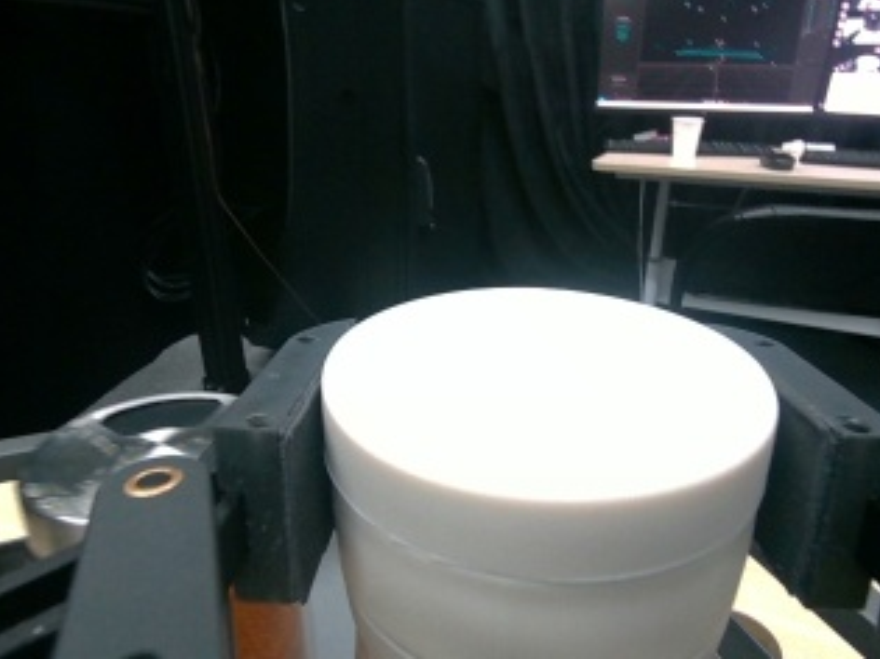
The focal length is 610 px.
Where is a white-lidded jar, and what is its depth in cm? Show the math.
Position in the image: (548, 450)
Edge pixels: (331, 473), (766, 473)
Size in pixels = 766 − 331 = 435 px
True size ≈ 5.1 cm
Depth = focal length × true size / size in pixels = 610 × 5.1 / 435 = 7.2 cm
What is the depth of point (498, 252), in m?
2.41
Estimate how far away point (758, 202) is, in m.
1.89
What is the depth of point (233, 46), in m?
1.48
